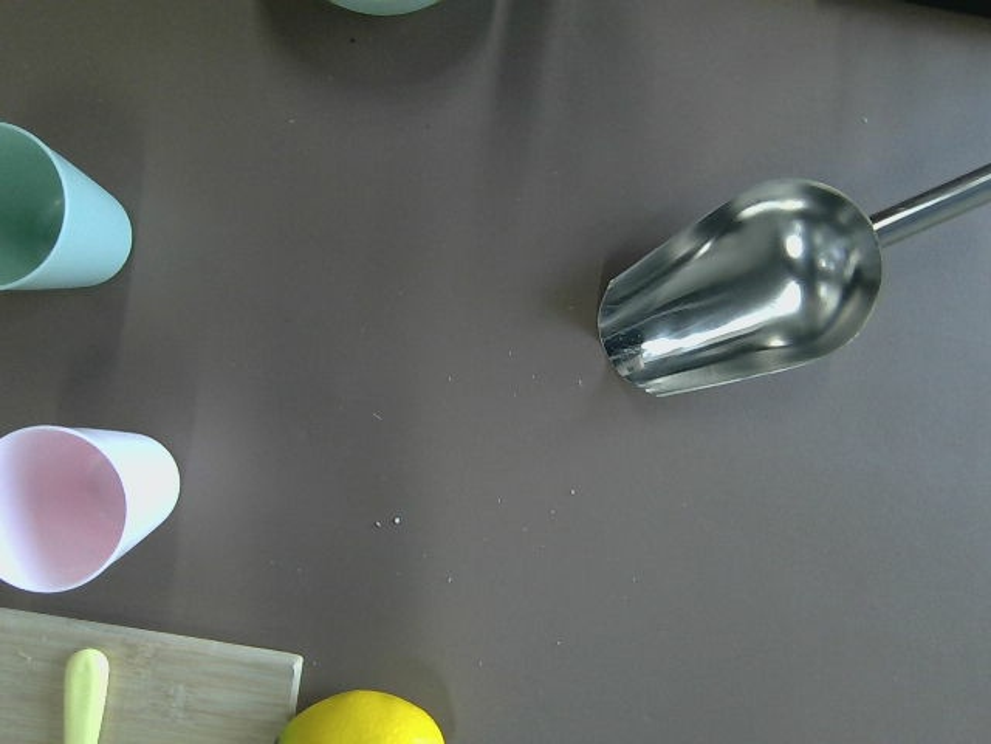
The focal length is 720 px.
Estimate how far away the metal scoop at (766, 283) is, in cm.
37.4
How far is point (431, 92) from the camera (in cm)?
41.3
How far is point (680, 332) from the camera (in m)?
0.39
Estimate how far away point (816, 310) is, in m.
0.39
